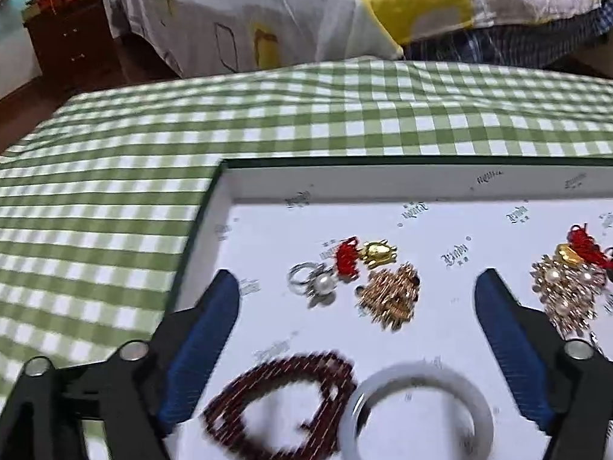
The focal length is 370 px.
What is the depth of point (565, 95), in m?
0.41
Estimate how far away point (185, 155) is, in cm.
28.8
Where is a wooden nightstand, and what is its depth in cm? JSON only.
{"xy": [74, 47], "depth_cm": 141.3}
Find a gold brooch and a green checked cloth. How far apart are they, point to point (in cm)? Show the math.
Gold brooch: pixel (389, 298), depth ≈ 19.0 cm
Green checked cloth: pixel (55, 252), depth ≈ 20.7 cm
Difference in the image plane ≈ 24.5 cm
Depth difference = 20.7 - 19.0 = 1.7 cm
Total distance = √(difference in the image plane² + depth difference²) = √(24.5² + 1.7²) = 24.6 cm
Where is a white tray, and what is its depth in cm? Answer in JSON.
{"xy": [456, 219], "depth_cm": 23.5}
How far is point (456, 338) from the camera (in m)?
0.17
